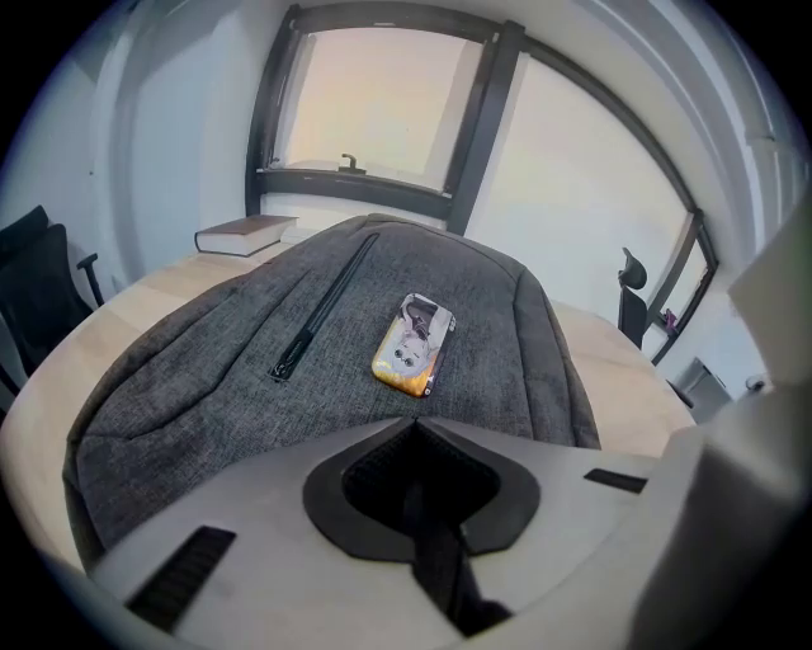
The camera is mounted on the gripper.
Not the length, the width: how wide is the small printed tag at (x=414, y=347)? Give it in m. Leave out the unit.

0.040

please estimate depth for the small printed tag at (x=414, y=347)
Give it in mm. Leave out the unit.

132

